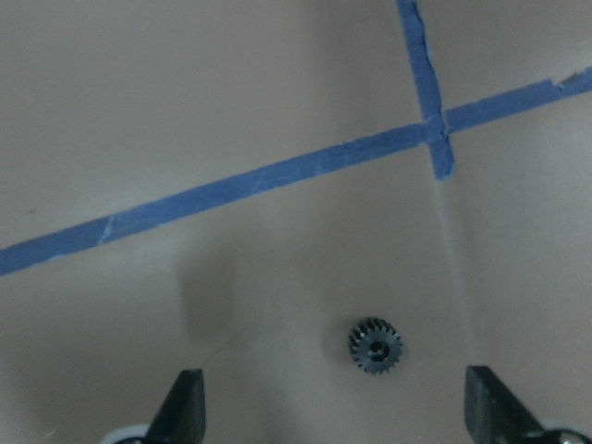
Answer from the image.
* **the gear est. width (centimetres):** 2
